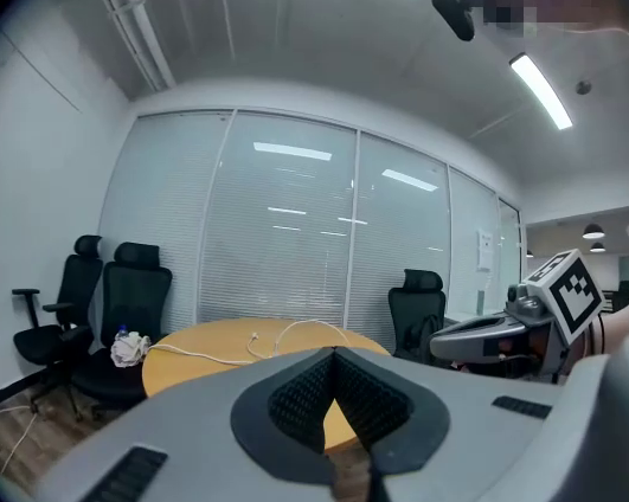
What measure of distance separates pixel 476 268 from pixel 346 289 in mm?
1595

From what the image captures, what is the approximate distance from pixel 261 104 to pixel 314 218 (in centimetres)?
114.4

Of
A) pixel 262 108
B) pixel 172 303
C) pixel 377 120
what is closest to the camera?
pixel 172 303

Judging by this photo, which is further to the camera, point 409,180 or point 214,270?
point 409,180

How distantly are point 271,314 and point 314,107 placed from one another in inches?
69.41

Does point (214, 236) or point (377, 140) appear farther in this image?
point (377, 140)

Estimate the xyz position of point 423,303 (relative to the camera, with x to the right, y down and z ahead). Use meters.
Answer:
(0.786, 0.381, 1.116)

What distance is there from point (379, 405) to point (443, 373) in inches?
1.30

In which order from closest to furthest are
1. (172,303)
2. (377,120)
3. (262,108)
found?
(172,303), (262,108), (377,120)

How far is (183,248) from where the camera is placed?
3.744 ft

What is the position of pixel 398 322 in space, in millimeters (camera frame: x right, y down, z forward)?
(556, 479, 1052)

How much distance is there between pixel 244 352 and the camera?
62.0 centimetres

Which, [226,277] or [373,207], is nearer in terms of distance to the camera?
[226,277]

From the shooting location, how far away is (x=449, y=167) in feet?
5.124

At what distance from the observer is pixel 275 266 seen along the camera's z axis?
4.002ft

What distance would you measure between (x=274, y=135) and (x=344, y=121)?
0.633 m

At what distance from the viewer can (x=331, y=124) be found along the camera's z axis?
1379 mm

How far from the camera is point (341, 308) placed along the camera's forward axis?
4.127 feet

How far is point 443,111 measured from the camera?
1.629m

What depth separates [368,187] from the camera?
1370 millimetres

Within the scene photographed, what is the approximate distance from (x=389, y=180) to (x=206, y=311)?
1.757m

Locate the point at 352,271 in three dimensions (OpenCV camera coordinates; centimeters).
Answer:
(27.8, 15.3, 128.5)

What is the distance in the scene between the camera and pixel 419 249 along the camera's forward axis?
140.0 cm
